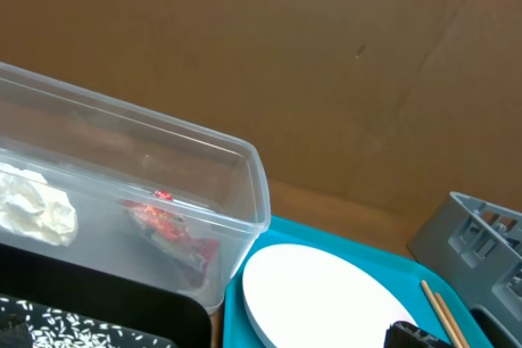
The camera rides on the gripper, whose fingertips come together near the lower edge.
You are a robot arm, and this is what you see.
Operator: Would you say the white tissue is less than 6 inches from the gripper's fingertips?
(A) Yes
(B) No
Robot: (B)
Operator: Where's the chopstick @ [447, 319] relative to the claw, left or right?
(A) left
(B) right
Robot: (B)
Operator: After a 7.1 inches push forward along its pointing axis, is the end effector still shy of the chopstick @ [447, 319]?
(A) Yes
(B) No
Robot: (A)
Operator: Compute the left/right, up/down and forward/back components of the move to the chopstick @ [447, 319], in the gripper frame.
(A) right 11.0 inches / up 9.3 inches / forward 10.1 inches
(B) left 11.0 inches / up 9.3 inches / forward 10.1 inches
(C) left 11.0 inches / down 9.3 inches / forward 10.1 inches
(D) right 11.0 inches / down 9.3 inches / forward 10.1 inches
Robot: (D)
